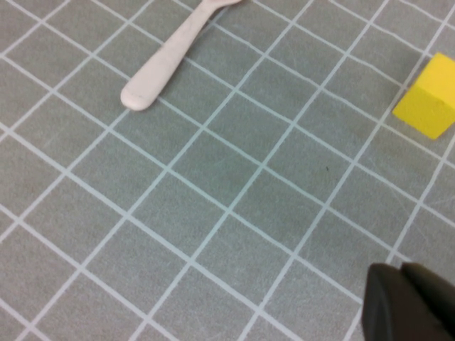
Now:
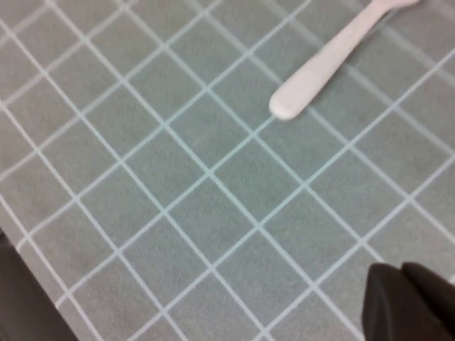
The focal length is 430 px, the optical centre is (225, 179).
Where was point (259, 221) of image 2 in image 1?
[126, 210]
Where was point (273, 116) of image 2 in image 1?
[127, 109]
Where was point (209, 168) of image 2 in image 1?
[65, 167]
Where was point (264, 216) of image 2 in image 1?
[132, 204]
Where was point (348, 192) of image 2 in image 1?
[208, 168]
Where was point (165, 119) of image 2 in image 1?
[9, 126]
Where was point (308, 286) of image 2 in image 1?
[185, 263]
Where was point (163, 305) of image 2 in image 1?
[30, 320]
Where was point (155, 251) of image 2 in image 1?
[12, 263]
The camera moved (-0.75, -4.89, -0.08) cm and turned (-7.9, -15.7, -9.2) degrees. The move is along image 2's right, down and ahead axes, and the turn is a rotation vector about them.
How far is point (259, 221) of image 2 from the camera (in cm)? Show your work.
Same point in image 1: (126, 210)
Lens distortion: small
Without the rotation = (126, 210) rotated by (7.9, 15.7, 9.2) degrees = (246, 144)
Shift in y = 144 - 221 = -77 px
Pixels from centre = 144 - 179 = -35 px
Depth = (focal length · move down - pixels from centre · move ahead) / shift = (430 · (-4.89) - (-35) · (-0.08)) / (-77) = (-2102.7 - 2.8) / (-77) = -2105.5 / (-77) = 27.3 cm
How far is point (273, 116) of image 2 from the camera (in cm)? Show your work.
Same point in image 1: (127, 109)
Lens distortion: small
Without the rotation = (127, 109) rotated by (7.9, 15.7, 9.2) degrees = (262, 43)
Shift in y = 43 - 116 = -73 px
Pixels from centre = 43 - 179 = -136 px
Depth = (focal length · move down - pixels from centre · move ahead) / shift = (430 · (-4.89) - (-136) · (-0.08)) / (-73) = (-2102.7 - 10.88) / (-73) = -2113.58 / (-73) = 29.0 cm
